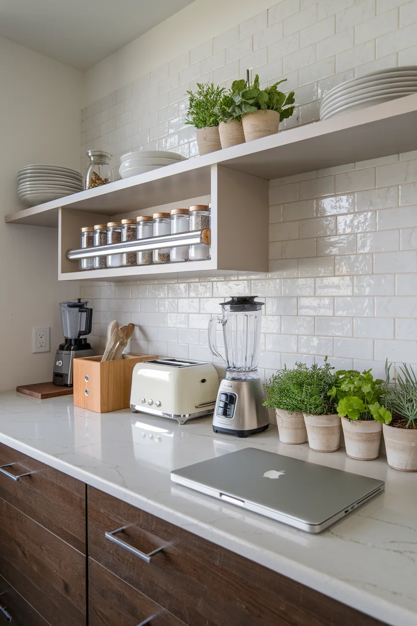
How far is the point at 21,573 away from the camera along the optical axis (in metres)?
1.59

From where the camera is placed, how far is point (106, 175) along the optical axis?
2.18m

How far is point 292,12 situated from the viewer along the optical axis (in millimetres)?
1687

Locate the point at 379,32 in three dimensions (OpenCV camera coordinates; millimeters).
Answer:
(528, -866, 1456)

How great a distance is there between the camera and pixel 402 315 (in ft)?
4.64

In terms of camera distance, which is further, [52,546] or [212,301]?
[212,301]

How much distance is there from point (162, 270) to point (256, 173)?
479 millimetres

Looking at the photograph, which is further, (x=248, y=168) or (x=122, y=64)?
(x=122, y=64)

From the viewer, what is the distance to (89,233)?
2.15 metres

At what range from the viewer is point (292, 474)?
1.18m

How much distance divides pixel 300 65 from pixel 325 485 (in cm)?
140

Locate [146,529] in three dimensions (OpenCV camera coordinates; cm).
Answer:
(-15, 51, 111)

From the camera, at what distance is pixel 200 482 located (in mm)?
1117

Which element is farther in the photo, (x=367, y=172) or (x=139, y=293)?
(x=139, y=293)

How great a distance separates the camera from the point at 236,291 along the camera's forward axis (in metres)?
1.89

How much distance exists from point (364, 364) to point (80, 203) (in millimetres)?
1426

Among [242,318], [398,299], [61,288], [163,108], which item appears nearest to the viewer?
[398,299]

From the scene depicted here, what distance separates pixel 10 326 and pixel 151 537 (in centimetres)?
168

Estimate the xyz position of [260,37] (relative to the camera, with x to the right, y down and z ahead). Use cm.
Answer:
(20, -105, 179)

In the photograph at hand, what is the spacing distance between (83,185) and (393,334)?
1.59 m

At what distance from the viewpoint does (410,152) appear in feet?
4.57

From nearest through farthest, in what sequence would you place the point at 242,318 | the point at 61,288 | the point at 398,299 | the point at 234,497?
the point at 234,497
the point at 398,299
the point at 242,318
the point at 61,288

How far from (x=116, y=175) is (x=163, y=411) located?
1.34 m
